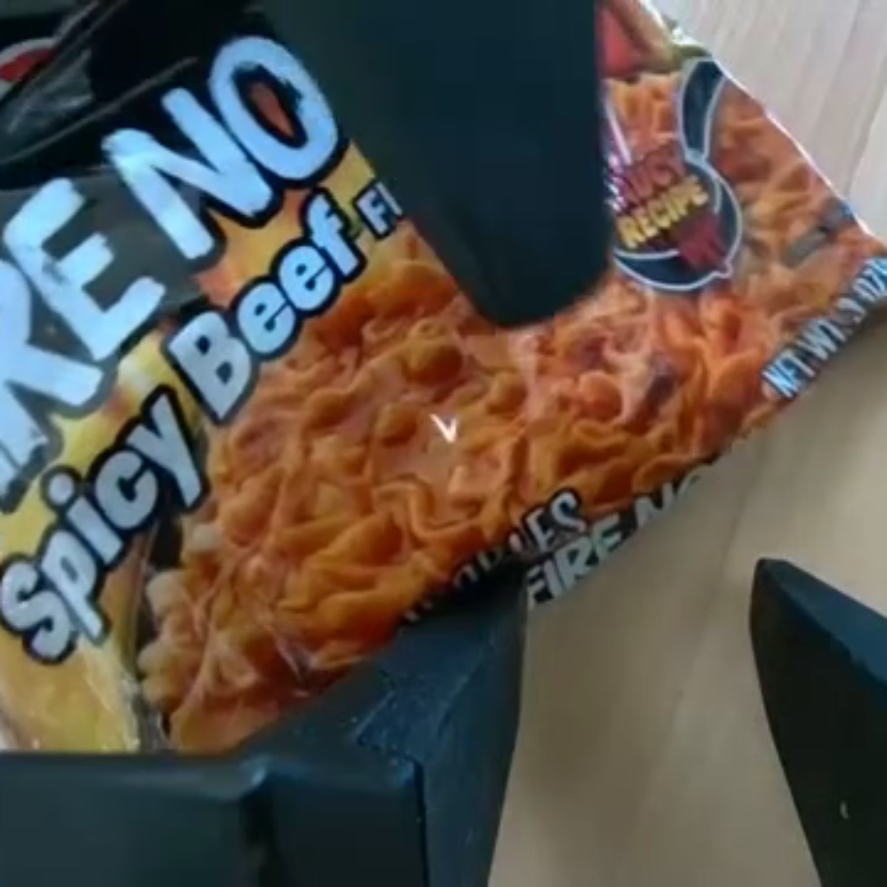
How far off are the gripper fingertips from the orange Maruchan packet? -> The orange Maruchan packet lies roughly 6.7 cm from the fingertips.
